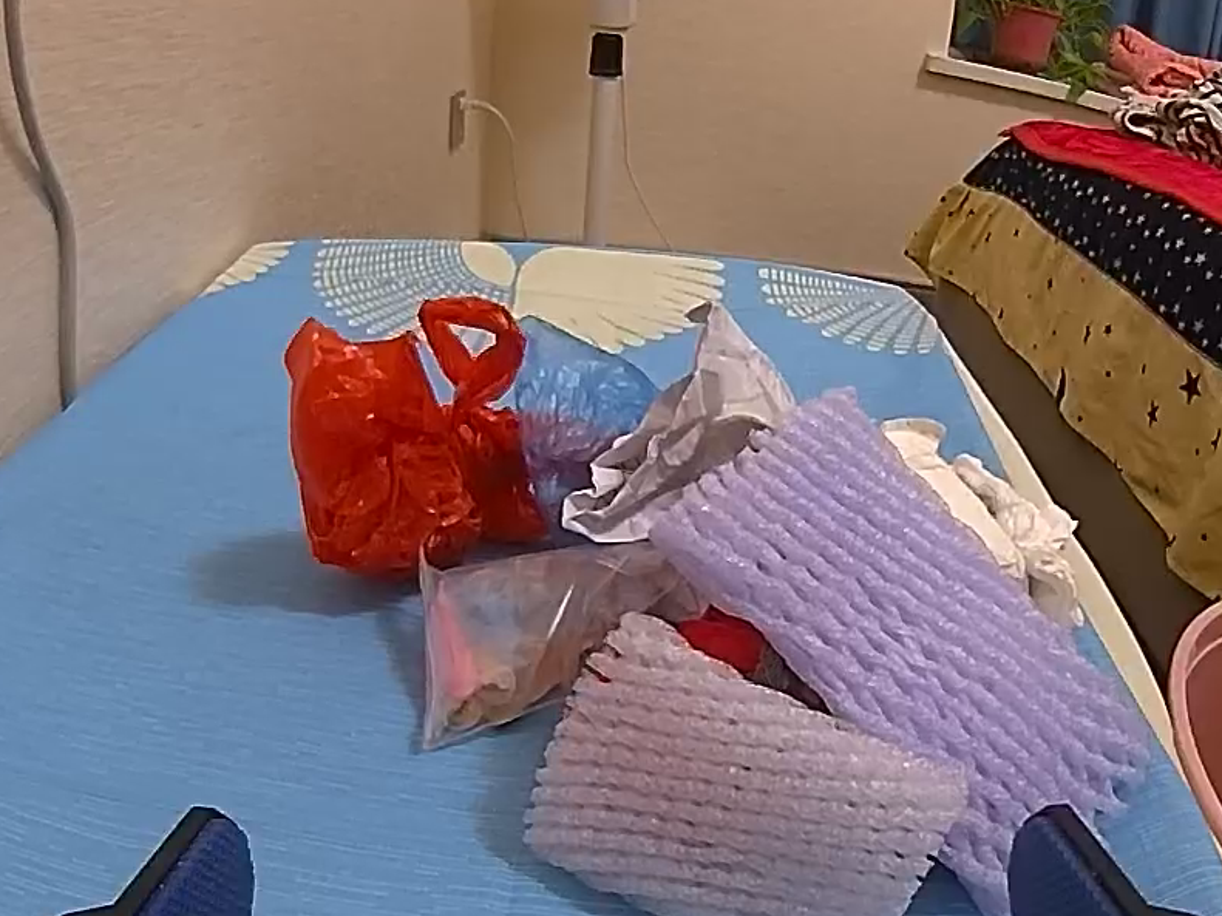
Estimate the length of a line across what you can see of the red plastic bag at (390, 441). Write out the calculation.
Real size ≈ 7.3 cm
Opposite edges: (291, 453), (516, 426)
Size in the image = √((516 − 291)² + (453 − 426)²) = 227 px
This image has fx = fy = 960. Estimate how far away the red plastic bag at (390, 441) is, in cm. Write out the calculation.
Distance = focal length × real size / size in the image = 960 × 7.3 / 227 = 30.9 cm
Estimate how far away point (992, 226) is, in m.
1.061
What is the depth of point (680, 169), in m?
1.551
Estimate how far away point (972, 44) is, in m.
1.659
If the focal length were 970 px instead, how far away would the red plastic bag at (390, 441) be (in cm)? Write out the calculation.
Distance = focal length × real size / size in the image = 970 × 7.3 / 227 = 31.2 cm
